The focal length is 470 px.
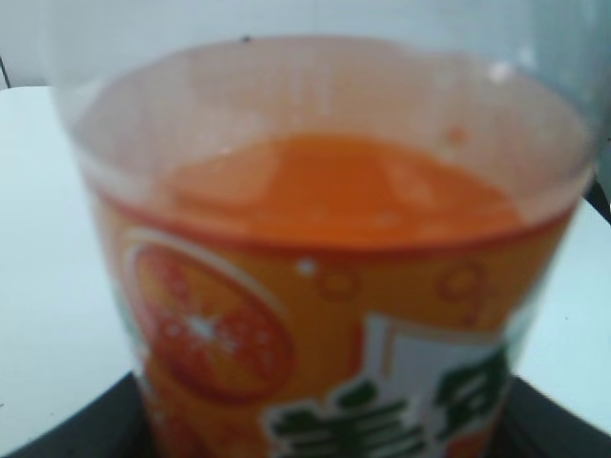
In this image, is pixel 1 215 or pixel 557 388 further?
pixel 1 215

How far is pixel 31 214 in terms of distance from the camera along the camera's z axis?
0.306 meters

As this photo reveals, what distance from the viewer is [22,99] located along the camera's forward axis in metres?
0.477

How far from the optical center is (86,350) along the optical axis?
214 millimetres

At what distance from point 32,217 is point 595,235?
0.348m

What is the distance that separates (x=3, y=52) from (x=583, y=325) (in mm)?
598

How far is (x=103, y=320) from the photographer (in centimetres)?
22.9

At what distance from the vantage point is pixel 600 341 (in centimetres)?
21.5

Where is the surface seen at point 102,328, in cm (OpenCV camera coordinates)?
(-9.6, 5.5, 22.4)

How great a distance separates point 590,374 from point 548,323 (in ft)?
0.097

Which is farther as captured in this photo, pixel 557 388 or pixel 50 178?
pixel 50 178

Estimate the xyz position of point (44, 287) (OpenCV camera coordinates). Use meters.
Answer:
(-0.137, 0.039, 0.248)

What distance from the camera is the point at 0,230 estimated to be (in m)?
0.292

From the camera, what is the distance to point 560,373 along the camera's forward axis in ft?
0.659

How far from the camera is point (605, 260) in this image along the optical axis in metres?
0.262

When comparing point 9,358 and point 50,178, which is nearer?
point 9,358

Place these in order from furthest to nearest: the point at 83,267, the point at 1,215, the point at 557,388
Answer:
1. the point at 1,215
2. the point at 83,267
3. the point at 557,388

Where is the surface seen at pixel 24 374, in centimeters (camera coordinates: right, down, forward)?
(-12.0, 6.9, 20.3)

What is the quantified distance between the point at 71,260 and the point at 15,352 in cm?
6.5

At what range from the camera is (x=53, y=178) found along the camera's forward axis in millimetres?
343

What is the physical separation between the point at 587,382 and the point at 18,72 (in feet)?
1.935

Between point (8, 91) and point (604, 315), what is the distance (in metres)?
0.560

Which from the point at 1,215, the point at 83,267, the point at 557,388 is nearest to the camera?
the point at 557,388
